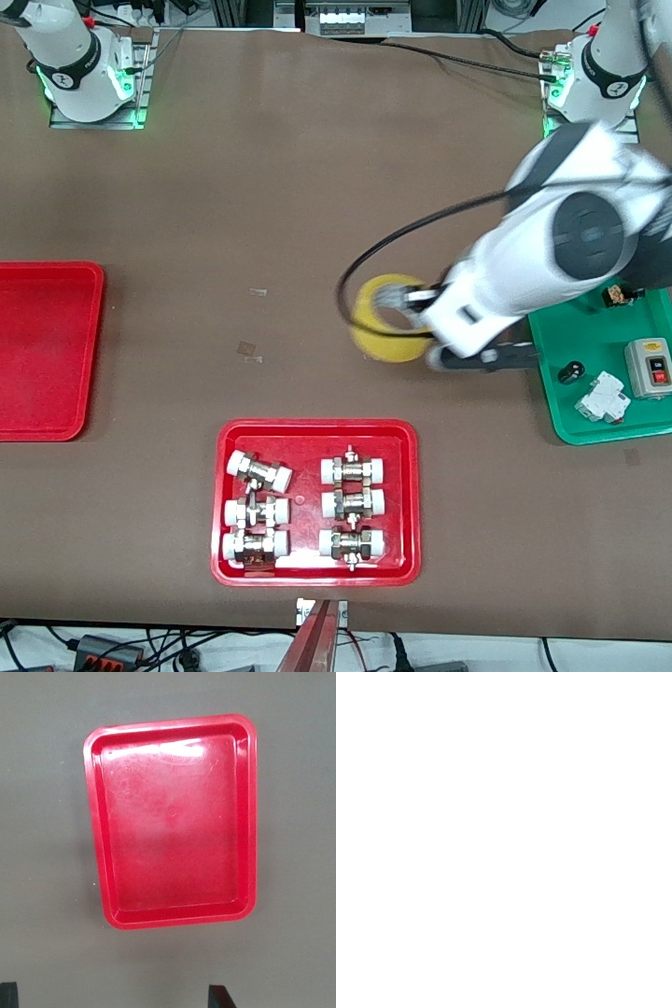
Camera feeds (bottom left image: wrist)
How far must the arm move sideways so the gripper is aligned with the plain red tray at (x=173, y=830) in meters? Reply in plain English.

Best guess: 0.076 m right.

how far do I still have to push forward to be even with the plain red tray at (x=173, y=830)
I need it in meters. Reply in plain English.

It's 0.398 m.

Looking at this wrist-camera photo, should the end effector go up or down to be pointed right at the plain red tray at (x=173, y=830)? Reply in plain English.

Shift up.

